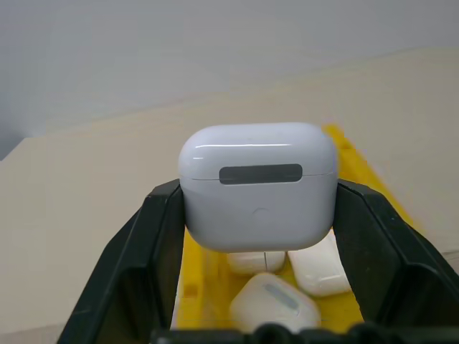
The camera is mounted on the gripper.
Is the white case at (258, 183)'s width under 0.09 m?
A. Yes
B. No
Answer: A
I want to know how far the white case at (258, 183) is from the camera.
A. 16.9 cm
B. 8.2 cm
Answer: B
